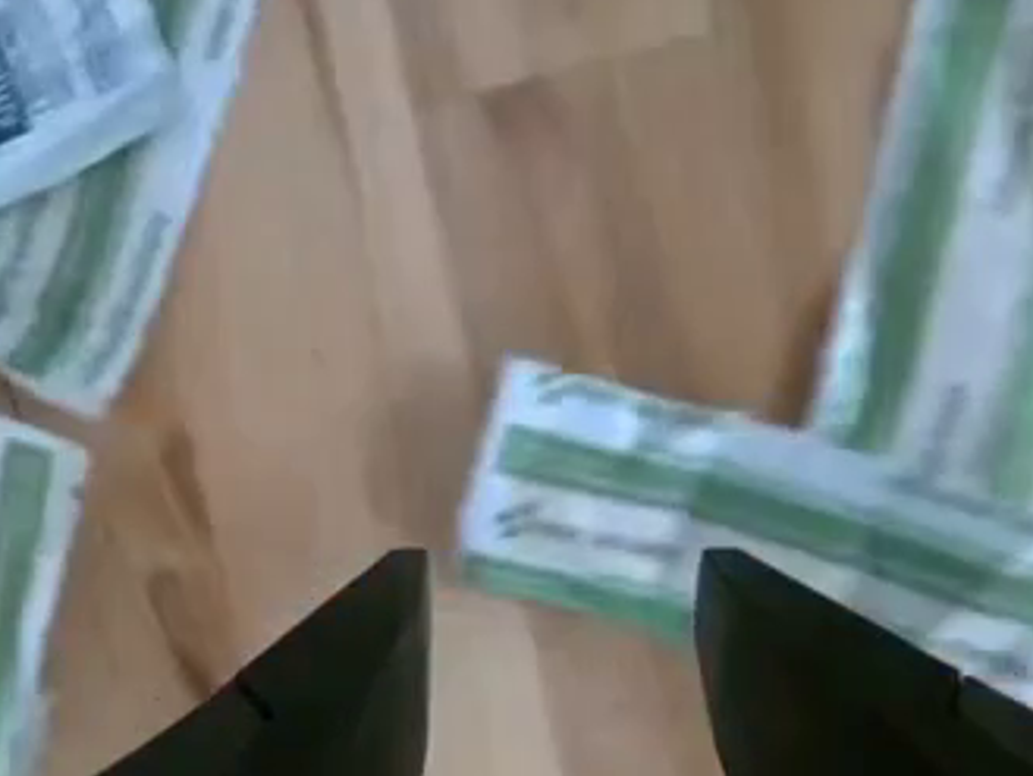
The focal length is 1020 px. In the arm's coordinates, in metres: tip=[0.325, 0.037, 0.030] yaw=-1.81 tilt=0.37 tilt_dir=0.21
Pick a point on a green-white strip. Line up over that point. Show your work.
Green-white strip: at (792, 519)
Where the gripper would land: (599, 534)
Error right in the image: about 0.027 m
Error up in the image: about 0.003 m
Image right, in the arm's axes = (cos(yaw), sin(yaw)) = (cos(-1.81), sin(-1.81)) = (-0.237, -0.972)
Image up, in the arm's axes = (-sin(yaw), cos(yaw)) = (0.972, -0.237)
Move = error right * image right + error up * image up = 0.027 * (-0.237, -0.972) + 0.003 * (0.972, -0.237) = (-0.003, -0.027) m
New position = tip + move = (0.325, 0.037) + (-0.003, -0.027) = (0.322, 0.010) m
Length of the move = sqrt((-0.003)^2 + (-0.027)^2) = 0.027 m
Lined up before the move (within 0.02 m)? 0.027 >= 0.02, so no
